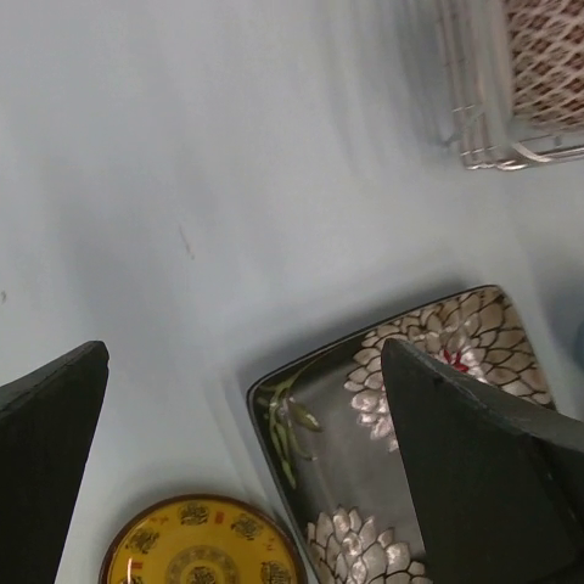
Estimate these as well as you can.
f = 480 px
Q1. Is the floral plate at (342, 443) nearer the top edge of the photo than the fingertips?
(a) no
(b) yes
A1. a

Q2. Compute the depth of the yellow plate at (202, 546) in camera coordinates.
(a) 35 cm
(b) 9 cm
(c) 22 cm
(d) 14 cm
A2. a

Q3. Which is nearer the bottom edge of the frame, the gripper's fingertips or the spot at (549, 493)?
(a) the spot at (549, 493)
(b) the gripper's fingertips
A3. a

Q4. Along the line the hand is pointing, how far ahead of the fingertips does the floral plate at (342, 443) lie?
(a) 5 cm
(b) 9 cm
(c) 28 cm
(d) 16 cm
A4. a

